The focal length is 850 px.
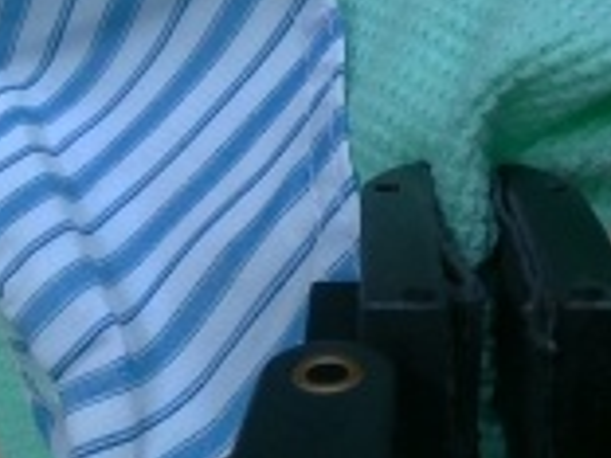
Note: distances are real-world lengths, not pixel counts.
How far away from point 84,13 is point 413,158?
0.065m

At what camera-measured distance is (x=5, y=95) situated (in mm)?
151

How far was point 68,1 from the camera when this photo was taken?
0.139 meters

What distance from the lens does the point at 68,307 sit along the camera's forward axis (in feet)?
0.422

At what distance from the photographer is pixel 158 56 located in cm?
14.3

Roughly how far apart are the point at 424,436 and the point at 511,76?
0.042 metres

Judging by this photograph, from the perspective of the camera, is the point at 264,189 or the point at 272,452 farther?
the point at 264,189

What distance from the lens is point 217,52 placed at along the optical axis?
13.9 cm

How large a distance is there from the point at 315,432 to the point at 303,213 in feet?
0.212

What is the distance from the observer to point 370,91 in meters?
0.122

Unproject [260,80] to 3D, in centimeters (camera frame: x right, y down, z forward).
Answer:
(-0.7, -2.4, 13.6)

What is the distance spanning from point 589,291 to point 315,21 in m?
0.072

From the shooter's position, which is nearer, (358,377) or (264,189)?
(358,377)

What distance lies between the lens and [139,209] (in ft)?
0.454

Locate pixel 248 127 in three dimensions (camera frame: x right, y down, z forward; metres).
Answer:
(-0.009, -0.016, 0.136)

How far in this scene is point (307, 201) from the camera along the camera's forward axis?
0.413ft

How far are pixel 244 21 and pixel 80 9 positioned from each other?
0.027m

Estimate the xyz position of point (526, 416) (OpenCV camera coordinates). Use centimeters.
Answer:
(2.1, 1.8, 8.1)

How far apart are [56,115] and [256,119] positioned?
0.038 metres

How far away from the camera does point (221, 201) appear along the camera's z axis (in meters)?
0.134
